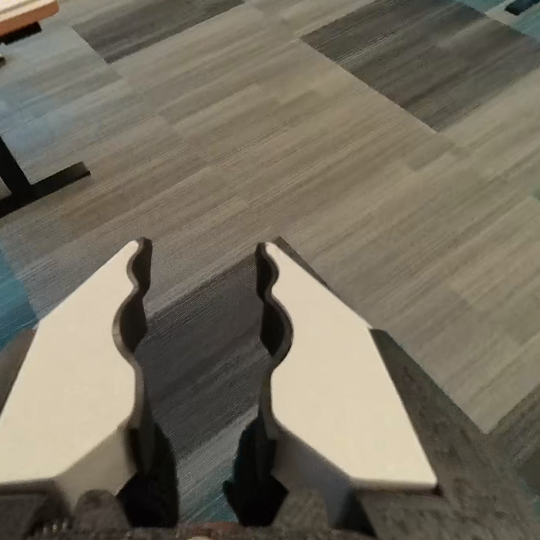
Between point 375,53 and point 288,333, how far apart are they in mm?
2492

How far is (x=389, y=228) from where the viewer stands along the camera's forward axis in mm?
1666

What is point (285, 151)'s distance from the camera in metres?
1.841

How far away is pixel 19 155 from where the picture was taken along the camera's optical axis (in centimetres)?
170.4

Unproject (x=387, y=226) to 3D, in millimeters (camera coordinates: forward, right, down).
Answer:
(1670, 437, -163)

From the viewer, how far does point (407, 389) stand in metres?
0.083

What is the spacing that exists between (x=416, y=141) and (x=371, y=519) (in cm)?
206.1

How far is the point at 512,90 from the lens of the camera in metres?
2.159

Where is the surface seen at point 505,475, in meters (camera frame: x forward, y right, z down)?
(0.069, 0.036, 0.033)

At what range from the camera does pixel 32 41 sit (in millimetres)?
2144

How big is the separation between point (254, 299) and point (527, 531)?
139.4 centimetres

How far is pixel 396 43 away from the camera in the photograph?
7.575 feet

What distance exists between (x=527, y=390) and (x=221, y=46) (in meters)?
2.090

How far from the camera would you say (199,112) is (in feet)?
6.368

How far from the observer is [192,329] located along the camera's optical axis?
4.473 feet

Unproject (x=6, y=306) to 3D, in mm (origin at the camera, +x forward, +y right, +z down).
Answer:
(1326, -973, 135)
